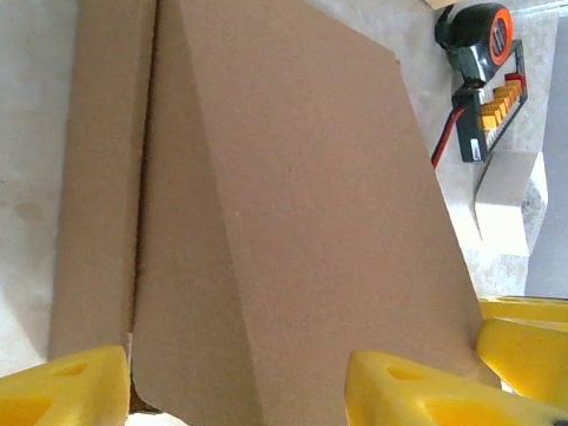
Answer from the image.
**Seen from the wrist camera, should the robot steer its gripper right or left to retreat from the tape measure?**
left

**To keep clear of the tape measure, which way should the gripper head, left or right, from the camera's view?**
left

